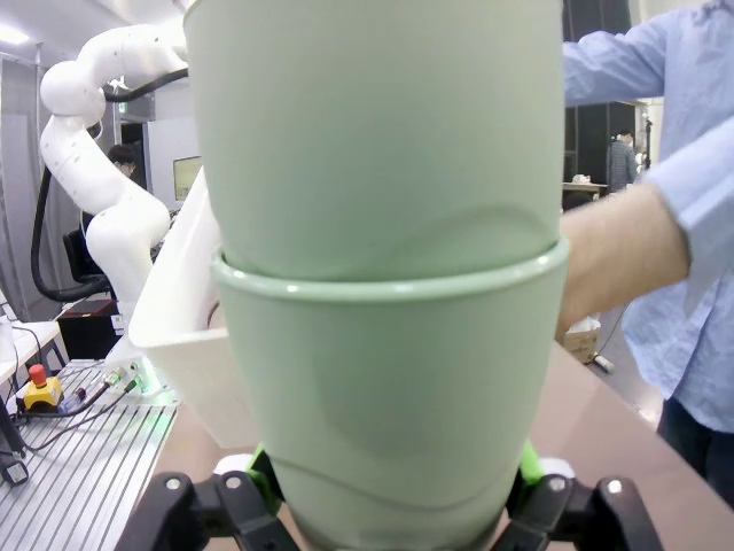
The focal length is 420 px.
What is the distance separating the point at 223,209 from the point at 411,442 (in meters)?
0.051

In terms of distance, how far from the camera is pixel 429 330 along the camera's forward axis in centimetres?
5.9

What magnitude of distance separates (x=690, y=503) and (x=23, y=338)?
1321 mm

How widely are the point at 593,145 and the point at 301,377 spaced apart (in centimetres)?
659.3

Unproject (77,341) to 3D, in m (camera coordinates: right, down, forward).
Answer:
(-1.836, 0.318, 2.123)

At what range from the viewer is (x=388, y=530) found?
7.9cm

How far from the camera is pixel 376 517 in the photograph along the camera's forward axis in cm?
7.7

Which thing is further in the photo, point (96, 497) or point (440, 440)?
point (96, 497)

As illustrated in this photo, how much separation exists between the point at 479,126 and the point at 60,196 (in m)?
4.712

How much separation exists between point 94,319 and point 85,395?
1.701 metres

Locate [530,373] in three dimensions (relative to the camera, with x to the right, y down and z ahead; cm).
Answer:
(3.0, 1.5, 7.2)

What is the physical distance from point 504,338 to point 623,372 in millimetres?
2642

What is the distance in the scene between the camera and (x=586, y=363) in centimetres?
227.5

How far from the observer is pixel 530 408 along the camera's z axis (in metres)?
0.079

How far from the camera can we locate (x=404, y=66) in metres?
0.048

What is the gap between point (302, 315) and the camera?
0.197 ft

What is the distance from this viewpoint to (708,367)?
0.419 metres

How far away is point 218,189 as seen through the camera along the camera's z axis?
0.212ft

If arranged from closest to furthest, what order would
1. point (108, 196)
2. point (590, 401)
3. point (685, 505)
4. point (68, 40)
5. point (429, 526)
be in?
point (429, 526)
point (685, 505)
point (590, 401)
point (108, 196)
point (68, 40)

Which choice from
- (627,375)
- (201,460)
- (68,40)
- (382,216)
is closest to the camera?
(382,216)

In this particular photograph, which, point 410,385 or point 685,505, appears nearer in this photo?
point 410,385

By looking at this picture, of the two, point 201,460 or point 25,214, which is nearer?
point 201,460

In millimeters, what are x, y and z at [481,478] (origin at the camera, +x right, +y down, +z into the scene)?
(23, 38, 76)
